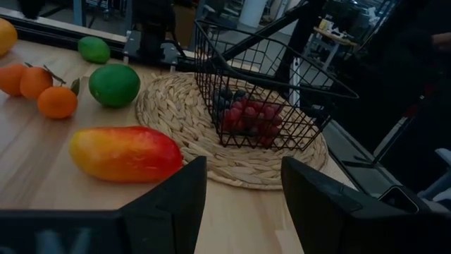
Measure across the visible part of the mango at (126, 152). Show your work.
Real size: about 6.2 cm
Endpoints: (126, 126), (126, 183)
Size in the image = 183 - 126 = 57 px
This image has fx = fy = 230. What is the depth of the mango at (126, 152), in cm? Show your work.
Distance = focal length * real size / size in the image = 230 * 6.2 / 57 = 25.0 cm
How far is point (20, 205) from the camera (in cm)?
20.7
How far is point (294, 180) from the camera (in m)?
0.090
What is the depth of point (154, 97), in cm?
41.4
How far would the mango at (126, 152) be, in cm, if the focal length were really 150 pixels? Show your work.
Distance = focal length * real size / size in the image = 150 * 6.2 / 57 = 16.3 cm
